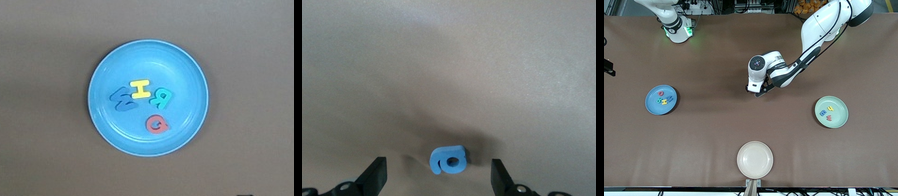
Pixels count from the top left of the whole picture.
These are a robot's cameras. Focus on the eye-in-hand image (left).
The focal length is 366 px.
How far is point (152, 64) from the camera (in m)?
0.60
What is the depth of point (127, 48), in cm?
58.7
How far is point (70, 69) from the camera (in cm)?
60.9
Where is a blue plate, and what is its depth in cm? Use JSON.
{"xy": [186, 123], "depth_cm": 61.9}
